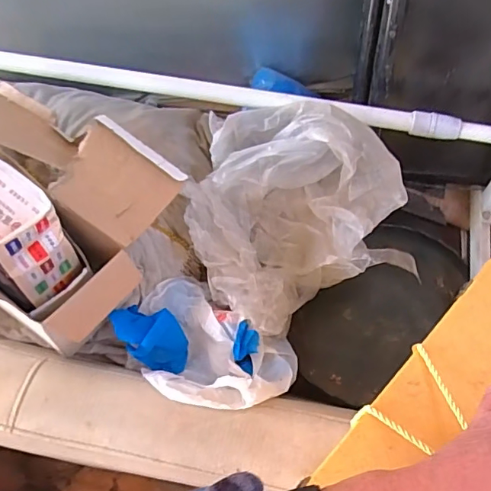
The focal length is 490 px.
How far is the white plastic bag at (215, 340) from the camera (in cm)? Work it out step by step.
Endpoints: (140, 304), (286, 392)
Real size ≈ 26.3 cm
Apparent size = sqrt((286 - 140)^2 + (392 - 304)^2) = 170 px
Distance from the camera = focal length * real size / apparent size = 490 * 26.3 / 170 = 75.8 cm
